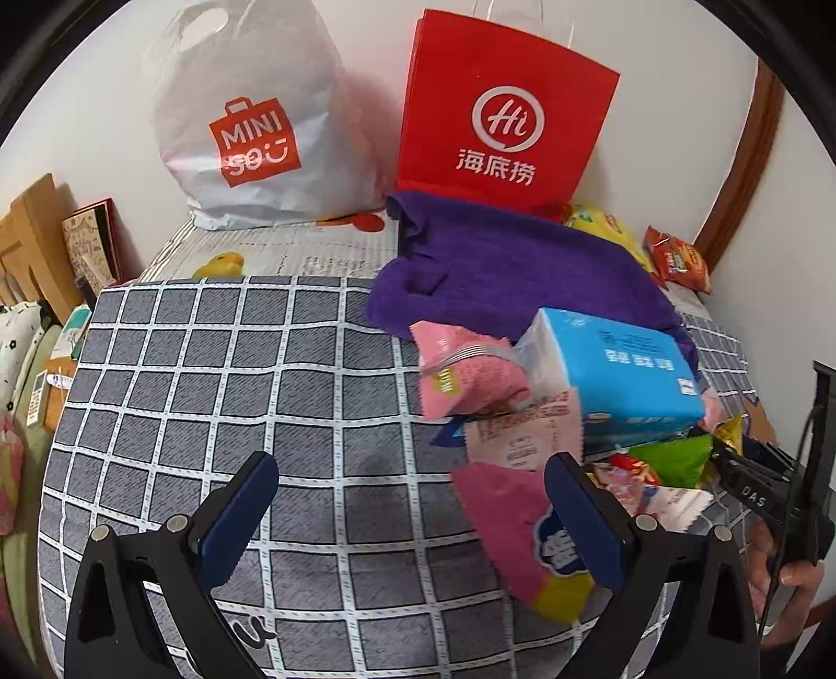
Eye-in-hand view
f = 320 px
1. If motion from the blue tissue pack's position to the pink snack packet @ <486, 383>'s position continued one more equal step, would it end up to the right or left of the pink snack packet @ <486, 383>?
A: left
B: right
A
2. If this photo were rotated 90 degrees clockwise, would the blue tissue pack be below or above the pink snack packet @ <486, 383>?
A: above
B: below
B
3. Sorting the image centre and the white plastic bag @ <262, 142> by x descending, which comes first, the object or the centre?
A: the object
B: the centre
B
